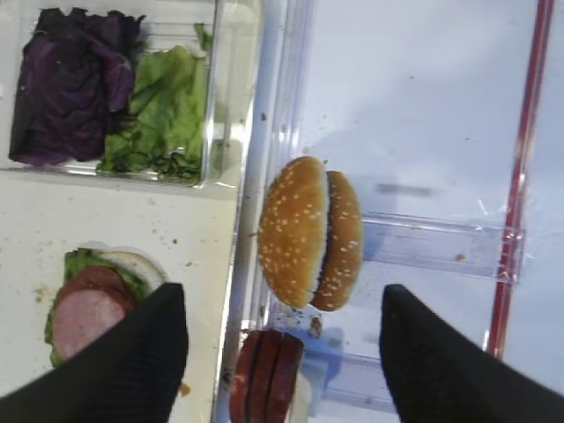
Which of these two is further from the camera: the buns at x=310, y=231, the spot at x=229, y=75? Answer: spot at x=229, y=75
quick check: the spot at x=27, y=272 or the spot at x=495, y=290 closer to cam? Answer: spot at x=495, y=290
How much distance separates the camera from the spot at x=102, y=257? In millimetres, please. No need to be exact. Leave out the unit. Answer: 342
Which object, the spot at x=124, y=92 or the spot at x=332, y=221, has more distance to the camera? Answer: spot at x=124, y=92
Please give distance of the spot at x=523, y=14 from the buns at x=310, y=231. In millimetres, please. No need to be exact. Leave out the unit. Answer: 220
